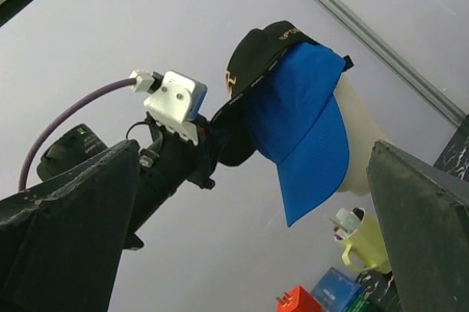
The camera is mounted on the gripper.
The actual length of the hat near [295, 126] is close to 0.217 metres.
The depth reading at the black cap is 0.563 metres.
